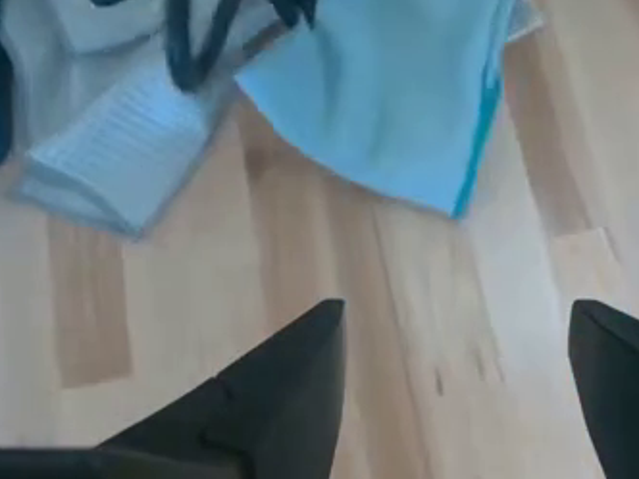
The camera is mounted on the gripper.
Say the depth of the light blue towel at column 395, row 49. A rough figure will do. Tell me briefly.
Looks like 39 cm.
Now find how far pixel column 443, row 135 is from the light blue towel at column 395, row 49. A rough figure will do. Tell me briefly.
That's roughly 6 cm.
From where this photo was taken, how far away is pixel column 418, row 120? A rough figure will do. Tell me briefly.
It's about 38 cm away.
How much distance separates the camera from pixel column 25, row 126? A rough figure will do. Tell me briefly.
I'd estimate 44 cm.
From pixel column 27, row 272, how far is pixel column 49, row 420? A rough figure will do. Tell me briefly.
It comes to 9 cm.
Which is closer to where the photo was taken from, pixel column 122, row 420 or pixel column 603, row 404? Tell me briefly.
Pixel column 603, row 404 is closest.
Quick one: depth of pixel column 27, row 272? A rough figure will do. Tell me briefly.
42 cm, roughly.
